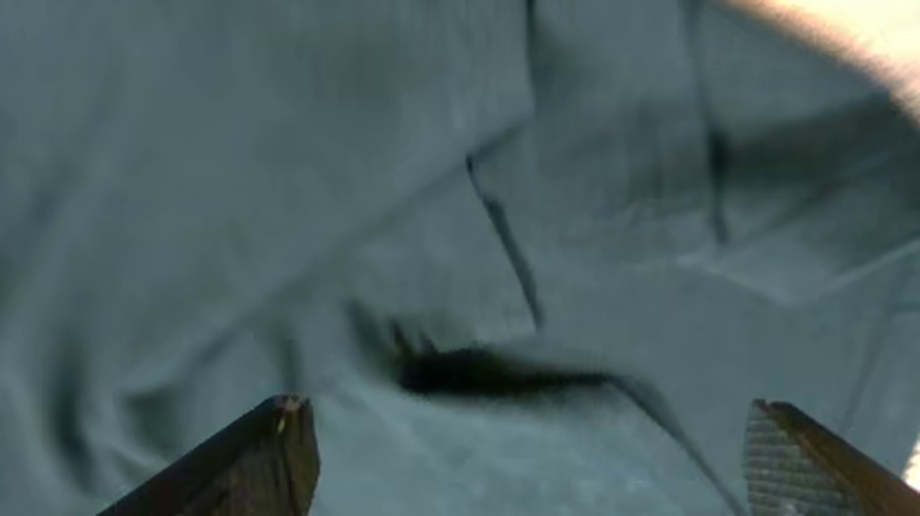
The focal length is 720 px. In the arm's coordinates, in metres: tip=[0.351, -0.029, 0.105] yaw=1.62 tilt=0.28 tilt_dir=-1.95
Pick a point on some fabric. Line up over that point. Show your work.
Fabric: at (287, 65)
Spot straight below the gripper: (635, 171)
Gap right in the picture ≈ -0.108 m
Gap up in the picture ≈ 0.025 m
Picture right, in the arm's axes = (cos(yaw), sin(yaw)) = (cos(1.62), sin(1.62)) = (-0.049, 0.999)
Picture up, in the arm's axes = (-sin(yaw), cos(yaw)) = (-0.999, -0.049)
Move = gap right · picture right + gap up · picture up = -0.108 · (-0.049, 0.999) + 0.025 · (-0.999, -0.049) = (-0.020, -0.109) m
Target = tip + move = (0.351, -0.029) + (-0.020, -0.109) = (0.331, -0.138) m
Length of the move = √((-0.020)² + (-0.109)²) = 0.111 m
Lined up before moving (within 0.02 m)? 0.111 ≥ 0.02, so no
